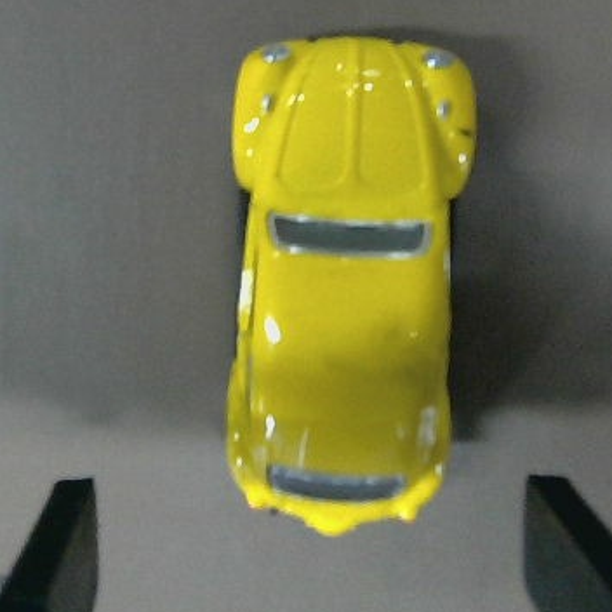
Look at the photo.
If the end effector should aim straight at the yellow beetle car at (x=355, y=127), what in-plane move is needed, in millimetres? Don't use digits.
Right: seven millimetres, then up: seventy-three millimetres
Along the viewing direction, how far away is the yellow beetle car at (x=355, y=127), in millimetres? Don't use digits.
One hundred fifty-three millimetres
